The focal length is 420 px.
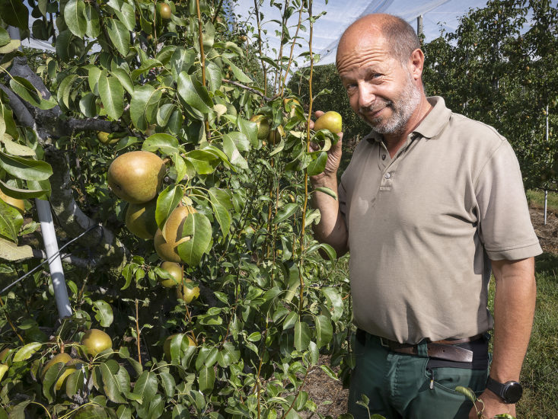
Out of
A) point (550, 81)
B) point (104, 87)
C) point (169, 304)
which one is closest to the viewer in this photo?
point (104, 87)

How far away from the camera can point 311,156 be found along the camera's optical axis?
1128mm

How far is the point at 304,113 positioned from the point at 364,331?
0.92 m

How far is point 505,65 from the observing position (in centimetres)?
540

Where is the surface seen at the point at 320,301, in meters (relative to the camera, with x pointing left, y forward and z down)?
(-0.13, 1.30, 0.29)

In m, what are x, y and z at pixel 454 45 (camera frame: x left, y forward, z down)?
(-3.52, 8.21, -3.28)

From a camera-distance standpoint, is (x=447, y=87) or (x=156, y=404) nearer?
(x=156, y=404)

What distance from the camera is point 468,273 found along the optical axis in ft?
4.61

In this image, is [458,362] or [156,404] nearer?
[156,404]

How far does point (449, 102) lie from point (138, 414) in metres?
7.76

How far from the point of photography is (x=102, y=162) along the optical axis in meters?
2.10

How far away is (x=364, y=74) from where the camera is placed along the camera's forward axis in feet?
4.70

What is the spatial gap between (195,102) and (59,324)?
3.15ft

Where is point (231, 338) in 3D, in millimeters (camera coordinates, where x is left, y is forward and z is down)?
(203, 1783, 550)

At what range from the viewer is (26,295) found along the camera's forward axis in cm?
211

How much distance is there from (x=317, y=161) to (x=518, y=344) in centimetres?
90

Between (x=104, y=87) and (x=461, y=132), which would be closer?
(x=104, y=87)

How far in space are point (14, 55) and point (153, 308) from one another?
1.35 m

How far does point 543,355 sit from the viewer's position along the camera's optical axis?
10.1 ft

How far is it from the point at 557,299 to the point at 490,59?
12.4 feet

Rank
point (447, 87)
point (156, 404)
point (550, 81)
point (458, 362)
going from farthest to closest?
point (447, 87), point (550, 81), point (458, 362), point (156, 404)

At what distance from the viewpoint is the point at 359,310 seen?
62.0 inches

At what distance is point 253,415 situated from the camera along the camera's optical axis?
1.29 m
